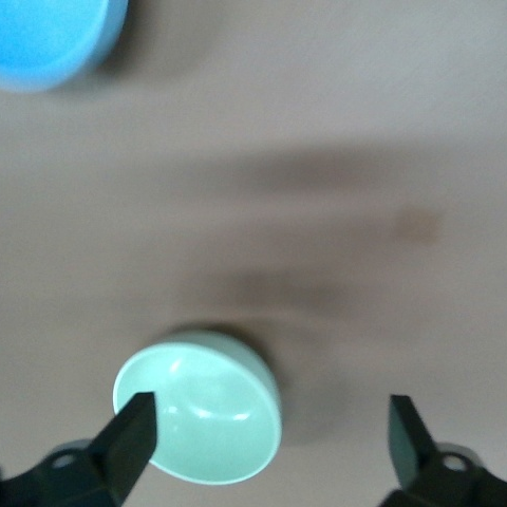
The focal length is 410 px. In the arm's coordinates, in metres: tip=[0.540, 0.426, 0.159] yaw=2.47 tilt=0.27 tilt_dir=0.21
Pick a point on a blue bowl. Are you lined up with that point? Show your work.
Blue bowl: at (22, 44)
Spot straight below the gripper: (321, 269)
Gap right in the picture: about -0.197 m
Gap up in the picture: about 0.158 m
Picture right, in the arm's axes = (cos(yaw), sin(yaw)) = (cos(2.47), sin(2.47)) = (-0.783, 0.622)
Picture up, in the arm's axes = (-sin(yaw), cos(yaw)) = (-0.622, -0.783)
Move = gap right * picture right + gap up * picture up = -0.197 * (-0.783, 0.622) + 0.158 * (-0.622, -0.783) = (0.056, -0.246) m
Target = tip + move = (0.540, 0.426) + (0.056, -0.246) = (0.596, 0.180) m
Length of the move = sqrt(0.056^2 + (-0.246)^2) = 0.252 m
Lined up (within 0.02 m)? 0.252 >= 0.02, so no
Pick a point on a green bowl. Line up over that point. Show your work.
Green bowl: at (218, 398)
Spot straight below the gripper: (321, 269)
Gap right in the picture: about -0.091 m
Gap up in the picture: about -0.122 m
Picture right, in the arm's axes = (cos(yaw), sin(yaw)) = (cos(2.47), sin(2.47)) = (-0.783, 0.622)
Picture up, in the arm's axes = (-sin(yaw), cos(yaw)) = (-0.622, -0.783)
Move = gap right * picture right + gap up * picture up = -0.091 * (-0.783, 0.622) + (-0.122) * (-0.622, -0.783) = (0.147, 0.039) m
Target = tip + move = (0.540, 0.426) + (0.147, 0.039) = (0.687, 0.465) m
Length of the move = sqrt(0.147^2 + 0.039^2) = 0.152 m
Lined up already (within 0.02 m)? 0.152 >= 0.02, so no
